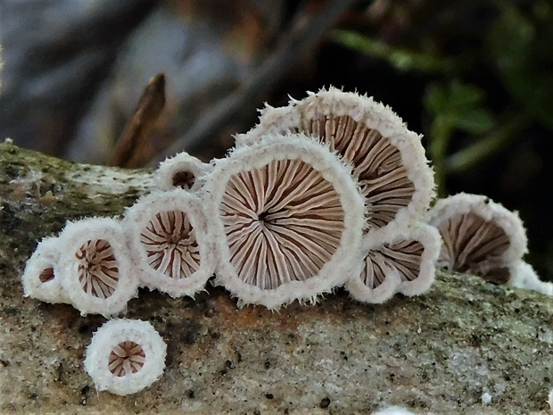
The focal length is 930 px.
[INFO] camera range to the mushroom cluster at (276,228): 0.07 m
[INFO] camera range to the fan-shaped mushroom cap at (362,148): 0.07 m
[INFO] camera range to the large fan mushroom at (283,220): 0.07 m
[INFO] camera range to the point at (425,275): 0.08 m
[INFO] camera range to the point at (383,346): 0.08 m
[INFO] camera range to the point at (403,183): 0.07 m
